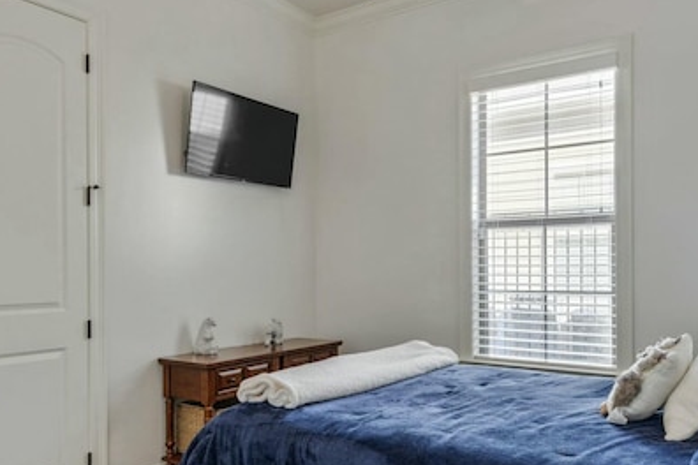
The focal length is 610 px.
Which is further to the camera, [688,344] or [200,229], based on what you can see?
[200,229]

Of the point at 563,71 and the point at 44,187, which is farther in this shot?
the point at 563,71

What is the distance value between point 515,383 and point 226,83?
8.57 ft

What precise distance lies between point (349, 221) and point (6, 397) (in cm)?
244

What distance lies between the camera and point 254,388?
2239 mm

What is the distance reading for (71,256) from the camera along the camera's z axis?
3.10 metres

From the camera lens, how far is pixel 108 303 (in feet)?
10.6

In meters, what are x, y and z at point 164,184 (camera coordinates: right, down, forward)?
(-1.06, -0.27, 3.60)

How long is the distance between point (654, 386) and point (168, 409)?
259 centimetres

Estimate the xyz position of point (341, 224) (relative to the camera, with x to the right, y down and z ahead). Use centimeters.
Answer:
(-5, -5, 453)

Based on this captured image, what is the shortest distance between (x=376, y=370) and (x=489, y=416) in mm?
658

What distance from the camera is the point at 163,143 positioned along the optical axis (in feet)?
11.8

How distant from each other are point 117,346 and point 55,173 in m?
0.93

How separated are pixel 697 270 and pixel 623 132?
2.78 feet

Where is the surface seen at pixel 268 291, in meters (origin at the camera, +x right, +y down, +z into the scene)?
(-0.55, 0.41, 4.23)

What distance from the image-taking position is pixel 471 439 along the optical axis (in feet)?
5.75

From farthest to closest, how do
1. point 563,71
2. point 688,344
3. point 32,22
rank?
1. point 563,71
2. point 32,22
3. point 688,344

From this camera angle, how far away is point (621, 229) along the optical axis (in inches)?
132

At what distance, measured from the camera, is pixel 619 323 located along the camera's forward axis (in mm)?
3325

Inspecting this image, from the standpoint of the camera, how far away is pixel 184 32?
376 cm

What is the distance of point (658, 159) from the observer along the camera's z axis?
10.7ft

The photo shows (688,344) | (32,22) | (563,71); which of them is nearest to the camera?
(688,344)

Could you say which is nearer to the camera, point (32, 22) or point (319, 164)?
point (32, 22)
